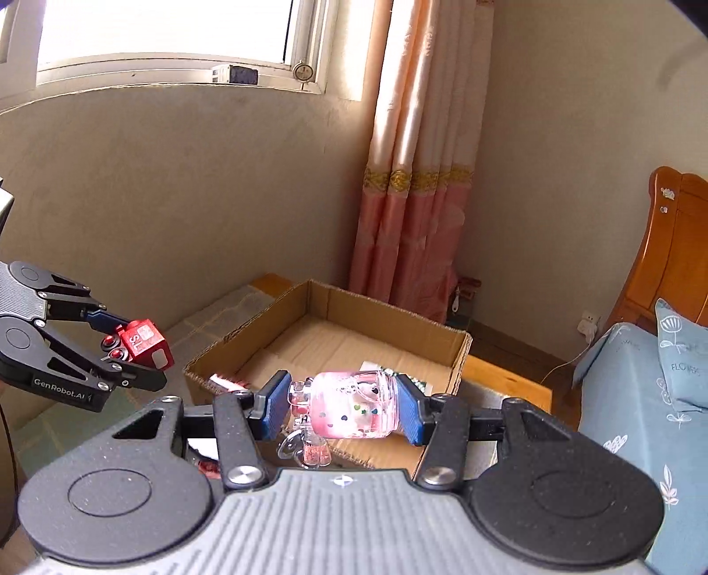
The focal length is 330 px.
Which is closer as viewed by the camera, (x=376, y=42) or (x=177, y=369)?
(x=177, y=369)

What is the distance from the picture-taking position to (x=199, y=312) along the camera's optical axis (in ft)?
1.683

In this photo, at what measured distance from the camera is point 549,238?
112.6 centimetres

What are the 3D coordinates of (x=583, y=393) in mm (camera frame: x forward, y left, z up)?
(944, -890, -333)

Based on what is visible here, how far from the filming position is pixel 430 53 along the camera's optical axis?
542 millimetres

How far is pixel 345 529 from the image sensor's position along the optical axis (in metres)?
0.043

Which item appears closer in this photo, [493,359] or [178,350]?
[178,350]

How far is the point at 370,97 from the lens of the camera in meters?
0.691

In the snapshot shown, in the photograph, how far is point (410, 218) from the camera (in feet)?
2.673

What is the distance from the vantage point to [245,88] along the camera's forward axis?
0.417 meters

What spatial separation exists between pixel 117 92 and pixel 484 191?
1.288 meters

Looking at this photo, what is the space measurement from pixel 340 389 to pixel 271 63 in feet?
2.537

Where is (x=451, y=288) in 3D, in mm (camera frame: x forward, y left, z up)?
(1244, -427, 58)

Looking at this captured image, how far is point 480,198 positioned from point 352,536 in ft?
4.582

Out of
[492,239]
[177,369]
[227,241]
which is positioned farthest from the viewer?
[492,239]

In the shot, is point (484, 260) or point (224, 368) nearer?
point (224, 368)

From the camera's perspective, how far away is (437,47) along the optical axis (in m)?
0.571

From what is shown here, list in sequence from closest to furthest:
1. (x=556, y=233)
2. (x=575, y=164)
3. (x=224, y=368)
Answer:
(x=224, y=368) → (x=575, y=164) → (x=556, y=233)

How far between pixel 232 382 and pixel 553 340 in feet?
4.702

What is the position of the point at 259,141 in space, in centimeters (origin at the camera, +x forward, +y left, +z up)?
(49.7, 13.9, 27.3)

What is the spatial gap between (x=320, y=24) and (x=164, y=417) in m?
0.888

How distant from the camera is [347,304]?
19.21 inches

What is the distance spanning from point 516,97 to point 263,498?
1420 mm
